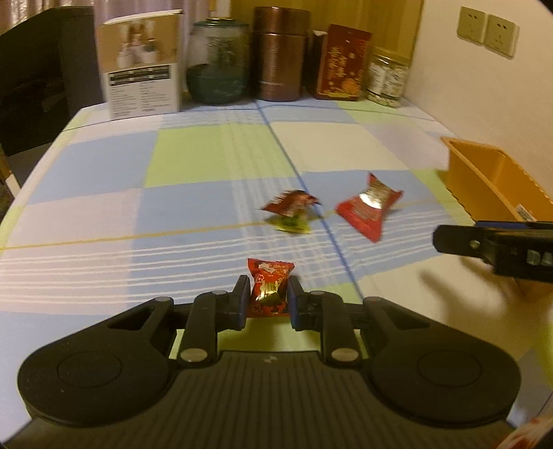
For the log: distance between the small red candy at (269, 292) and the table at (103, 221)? roughly 18.4 centimeters
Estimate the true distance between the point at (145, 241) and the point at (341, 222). roughly 18.5 centimeters
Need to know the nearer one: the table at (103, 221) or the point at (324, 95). the table at (103, 221)
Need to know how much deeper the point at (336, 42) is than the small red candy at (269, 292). roughly 26.6 centimeters
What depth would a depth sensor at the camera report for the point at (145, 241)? roughly 20.9 centimeters
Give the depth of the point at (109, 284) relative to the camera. roughly 17.4 centimeters
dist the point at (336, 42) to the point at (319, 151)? roughly 27.2 centimeters
